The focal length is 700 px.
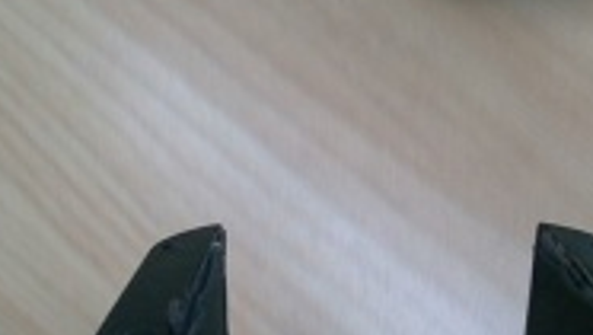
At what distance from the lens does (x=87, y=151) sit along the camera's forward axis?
199 millimetres

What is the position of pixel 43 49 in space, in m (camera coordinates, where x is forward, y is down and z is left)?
(0.217, -0.035, 0.076)

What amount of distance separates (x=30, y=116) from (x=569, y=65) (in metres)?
0.15

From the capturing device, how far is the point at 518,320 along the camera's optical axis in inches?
6.54

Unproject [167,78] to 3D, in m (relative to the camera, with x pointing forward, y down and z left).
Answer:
(0.208, -0.026, 0.037)

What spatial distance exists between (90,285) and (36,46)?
0.264 ft

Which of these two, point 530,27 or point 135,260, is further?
point 530,27

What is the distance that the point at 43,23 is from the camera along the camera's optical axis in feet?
0.72

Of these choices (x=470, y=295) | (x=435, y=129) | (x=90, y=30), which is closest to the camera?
(x=470, y=295)

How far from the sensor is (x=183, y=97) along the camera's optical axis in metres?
0.20

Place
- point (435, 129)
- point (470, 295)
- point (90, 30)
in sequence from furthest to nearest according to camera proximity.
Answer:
point (90, 30) → point (435, 129) → point (470, 295)

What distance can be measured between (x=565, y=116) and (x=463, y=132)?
0.03m

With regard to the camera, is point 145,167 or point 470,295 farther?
point 145,167

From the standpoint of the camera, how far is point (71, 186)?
0.19 meters

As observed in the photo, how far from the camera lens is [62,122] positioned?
0.669ft

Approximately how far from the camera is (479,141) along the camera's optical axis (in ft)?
0.62

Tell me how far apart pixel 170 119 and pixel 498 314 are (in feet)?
0.34

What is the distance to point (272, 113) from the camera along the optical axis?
0.20 metres

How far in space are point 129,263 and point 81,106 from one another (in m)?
0.05

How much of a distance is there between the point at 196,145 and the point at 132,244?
0.108ft

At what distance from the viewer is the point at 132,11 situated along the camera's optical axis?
220mm

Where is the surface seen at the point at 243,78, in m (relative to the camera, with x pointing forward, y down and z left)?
(0.205, -0.025, 0.015)

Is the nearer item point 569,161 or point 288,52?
point 569,161
